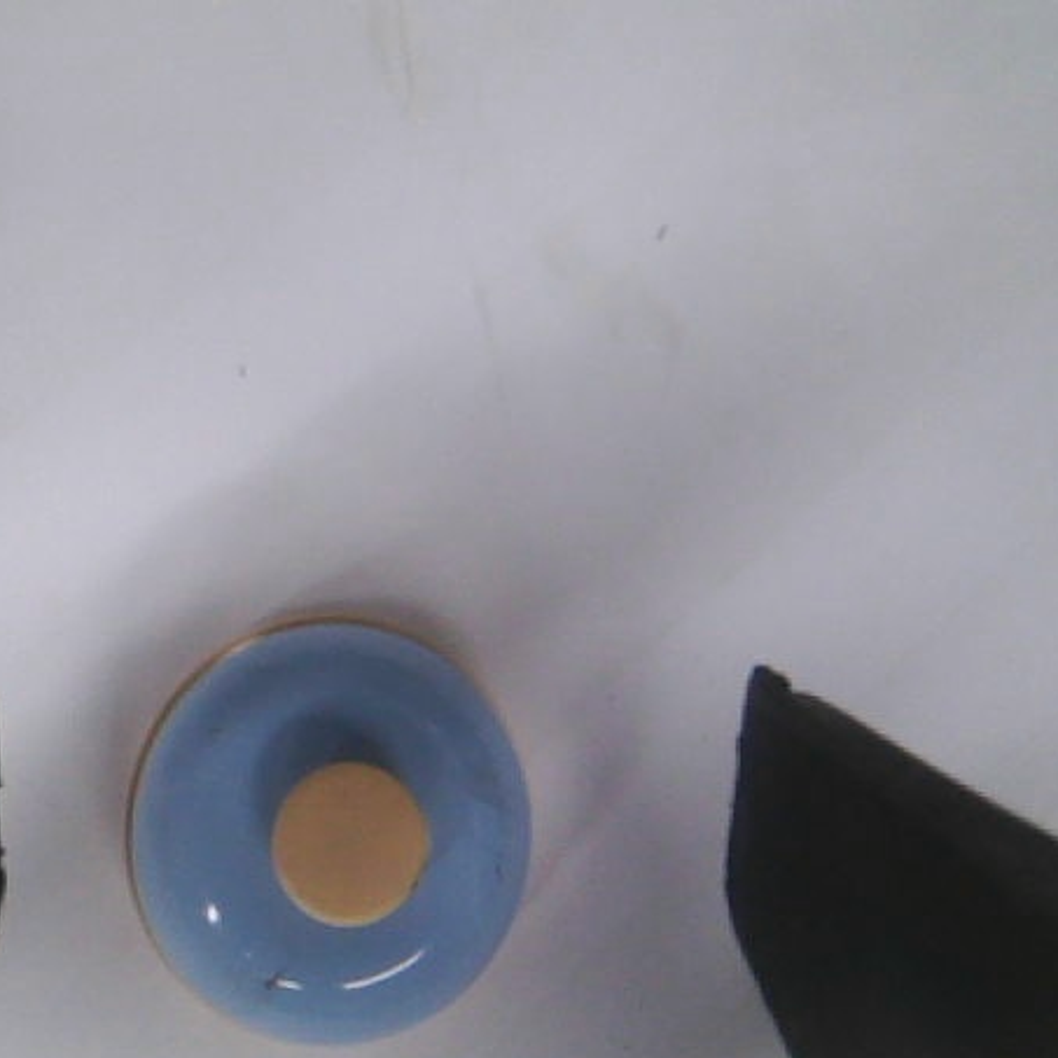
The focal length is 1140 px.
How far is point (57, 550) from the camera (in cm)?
19.2
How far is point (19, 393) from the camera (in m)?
0.196
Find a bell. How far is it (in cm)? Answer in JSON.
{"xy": [332, 853], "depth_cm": 15.0}
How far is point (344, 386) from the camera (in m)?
0.201
